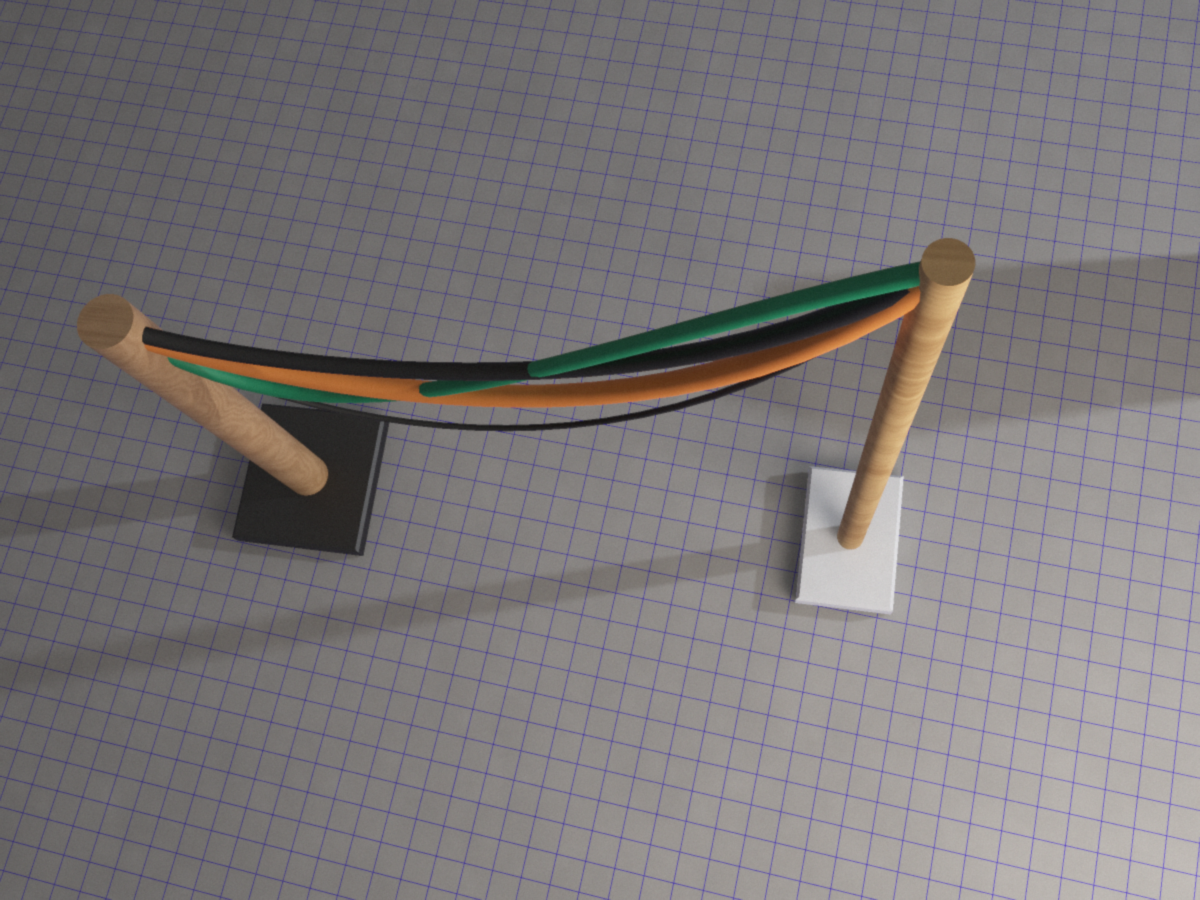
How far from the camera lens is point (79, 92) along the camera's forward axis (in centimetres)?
96.3

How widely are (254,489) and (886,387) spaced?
0.489 meters

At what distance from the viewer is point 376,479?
83.9 cm

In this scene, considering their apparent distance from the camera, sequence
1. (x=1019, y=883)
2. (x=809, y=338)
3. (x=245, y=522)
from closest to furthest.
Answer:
(x=809, y=338) < (x=1019, y=883) < (x=245, y=522)

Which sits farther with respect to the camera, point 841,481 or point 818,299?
point 841,481

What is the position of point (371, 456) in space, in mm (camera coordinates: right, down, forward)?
(-154, 4, 834)

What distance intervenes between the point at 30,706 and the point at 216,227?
0.360 m

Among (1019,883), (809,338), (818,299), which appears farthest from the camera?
(1019,883)

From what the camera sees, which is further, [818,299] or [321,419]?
[321,419]

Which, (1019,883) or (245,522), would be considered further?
(245,522)

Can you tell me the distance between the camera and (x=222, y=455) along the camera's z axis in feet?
2.833

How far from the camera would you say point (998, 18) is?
888 mm

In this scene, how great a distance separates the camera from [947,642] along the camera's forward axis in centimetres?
77.1

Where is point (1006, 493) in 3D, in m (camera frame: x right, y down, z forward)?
(0.260, 0.028, 0.793)

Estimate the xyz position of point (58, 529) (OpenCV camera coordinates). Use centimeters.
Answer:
(-37.7, 5.5, 86.2)

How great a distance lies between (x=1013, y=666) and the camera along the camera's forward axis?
2.502ft

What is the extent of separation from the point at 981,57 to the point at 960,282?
0.564 metres

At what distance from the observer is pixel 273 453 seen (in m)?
0.749

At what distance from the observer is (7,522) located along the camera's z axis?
2.849 feet

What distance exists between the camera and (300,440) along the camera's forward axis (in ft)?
2.768

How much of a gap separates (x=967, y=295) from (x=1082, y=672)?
256mm

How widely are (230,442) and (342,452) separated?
0.427 ft

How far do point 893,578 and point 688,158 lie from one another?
332 millimetres
